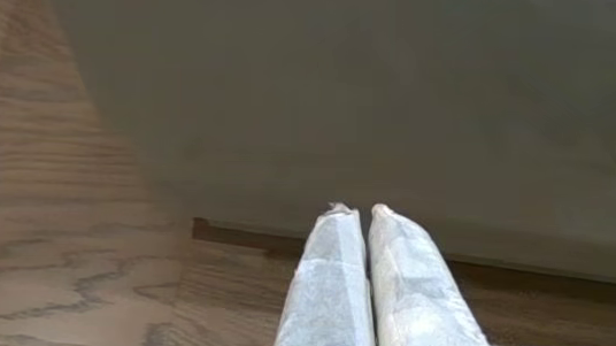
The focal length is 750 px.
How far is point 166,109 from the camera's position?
0.627 metres

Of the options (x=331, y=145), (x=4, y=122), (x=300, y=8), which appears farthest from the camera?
(x=4, y=122)

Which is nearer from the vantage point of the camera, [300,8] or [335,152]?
[300,8]

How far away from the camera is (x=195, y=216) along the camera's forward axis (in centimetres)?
95.3

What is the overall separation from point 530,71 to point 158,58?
257mm

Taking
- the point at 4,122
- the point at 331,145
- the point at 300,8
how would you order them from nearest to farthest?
the point at 300,8 → the point at 331,145 → the point at 4,122

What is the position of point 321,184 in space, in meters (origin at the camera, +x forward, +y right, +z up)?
(0.731, 0.011, -0.013)

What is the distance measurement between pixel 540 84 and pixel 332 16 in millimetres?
151

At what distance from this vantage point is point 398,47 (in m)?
0.500

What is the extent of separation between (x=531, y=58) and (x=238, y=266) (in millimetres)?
531

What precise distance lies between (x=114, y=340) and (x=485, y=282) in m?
0.463

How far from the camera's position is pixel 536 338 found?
2.993 ft

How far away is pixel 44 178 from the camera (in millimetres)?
970

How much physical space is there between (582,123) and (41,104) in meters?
0.722

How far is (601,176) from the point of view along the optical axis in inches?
24.69

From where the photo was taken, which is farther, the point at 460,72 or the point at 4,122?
the point at 4,122

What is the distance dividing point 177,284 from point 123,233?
0.097m

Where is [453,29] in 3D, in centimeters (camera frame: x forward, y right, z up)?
(47.2, 8.7, 8.5)

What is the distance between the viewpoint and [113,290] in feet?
2.988

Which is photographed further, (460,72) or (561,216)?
(561,216)

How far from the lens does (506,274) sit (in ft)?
3.084

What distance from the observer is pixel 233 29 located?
502mm

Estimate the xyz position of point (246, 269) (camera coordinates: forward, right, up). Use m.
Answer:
(0.929, -0.078, -0.122)
